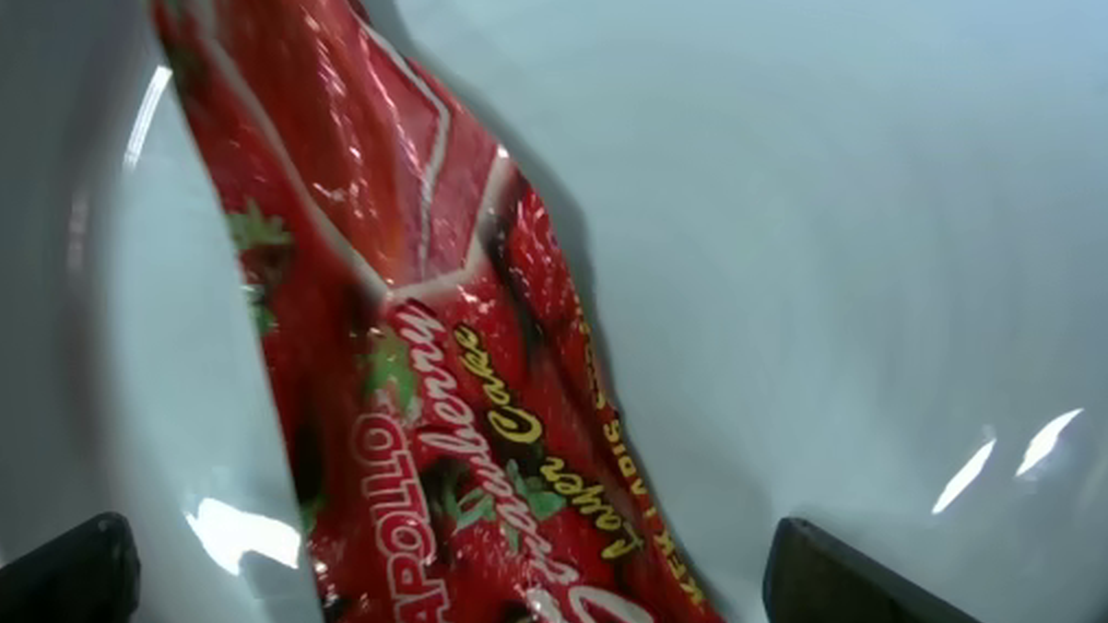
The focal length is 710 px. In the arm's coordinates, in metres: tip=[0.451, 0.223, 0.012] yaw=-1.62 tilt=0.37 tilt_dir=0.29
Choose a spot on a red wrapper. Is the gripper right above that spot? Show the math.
Red wrapper: at (503, 569)
Where the gripper would land: (451, 540)
Offset right in the image ≈ 0.008 m
Offset up in the image ≈ -0.004 m
Image right, in the arm's axes = (cos(yaw), sin(yaw)) = (cos(-1.62), sin(-1.62)) = (-0.049, -0.999)
Image up, in the arm's axes = (-sin(yaw), cos(yaw)) = (0.999, -0.049)
Move = offset right × image right + offset up × image up = 0.008 × (-0.049, -0.999) + (-0.004) × (0.999, -0.049) = (-0.004, -0.008) m
Target = tip + move = (0.451, 0.223) + (-0.004, -0.008) = (0.447, 0.215) m
Length of the move = √((-0.004)² + (-0.008)²) = 0.009 m
Lined up (within 0.02 m)? 0.009 < 0.02, so yes
